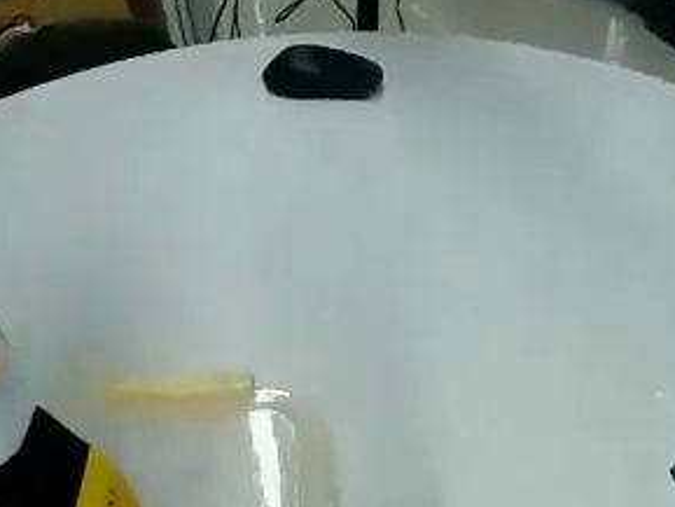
From where the picture was taken, the point at column 498, row 94 is about 444 mm away.
From where the picture was taken, the white table @ column 536, row 269 is about 294 mm away.
From where the picture was taken, the point at column 493, row 393 is about 235 mm away.
From where the picture was taken, the point at column 57, row 330 is about 252 mm away.
From where the picture was taken, the point at column 465, row 475 is about 206 mm away.
